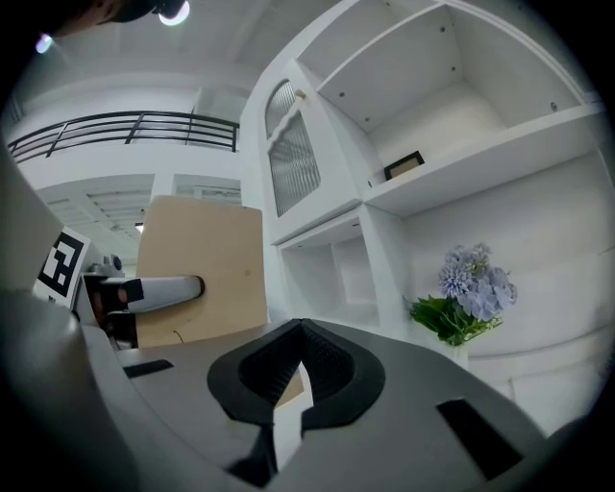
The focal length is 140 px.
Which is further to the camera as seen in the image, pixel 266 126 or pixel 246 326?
pixel 266 126

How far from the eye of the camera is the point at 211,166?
141.0 cm

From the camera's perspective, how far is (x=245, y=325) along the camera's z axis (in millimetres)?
162

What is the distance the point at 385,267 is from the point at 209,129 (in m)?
2.86

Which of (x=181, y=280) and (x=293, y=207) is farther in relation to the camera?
(x=293, y=207)

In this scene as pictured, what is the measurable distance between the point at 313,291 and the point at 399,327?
273 mm

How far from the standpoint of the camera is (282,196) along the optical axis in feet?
1.21

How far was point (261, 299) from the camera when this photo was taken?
0.598 feet

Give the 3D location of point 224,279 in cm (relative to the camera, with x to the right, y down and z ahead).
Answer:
(-9.5, 3.9, 15.4)

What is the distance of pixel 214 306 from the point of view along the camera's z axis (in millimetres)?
142

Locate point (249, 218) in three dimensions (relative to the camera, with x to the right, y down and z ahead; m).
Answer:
(-0.075, -0.036, 0.183)

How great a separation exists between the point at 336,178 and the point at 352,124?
24.8cm

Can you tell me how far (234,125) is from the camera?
189.0 centimetres

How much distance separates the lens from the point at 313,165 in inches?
10.67

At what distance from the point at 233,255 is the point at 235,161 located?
2.00 m

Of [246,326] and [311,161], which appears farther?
[311,161]

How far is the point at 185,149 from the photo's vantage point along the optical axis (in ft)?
3.99

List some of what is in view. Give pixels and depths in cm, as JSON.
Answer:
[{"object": "book", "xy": [203, 270], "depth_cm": 13.9}]
